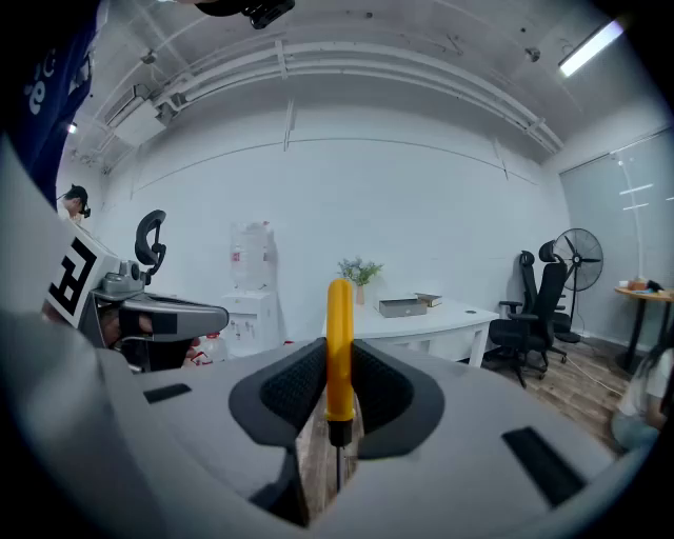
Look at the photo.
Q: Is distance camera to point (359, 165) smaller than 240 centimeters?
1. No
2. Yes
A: 2
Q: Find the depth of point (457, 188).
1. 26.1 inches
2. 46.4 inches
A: 2
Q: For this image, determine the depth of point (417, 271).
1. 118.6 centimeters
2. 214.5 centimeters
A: 1
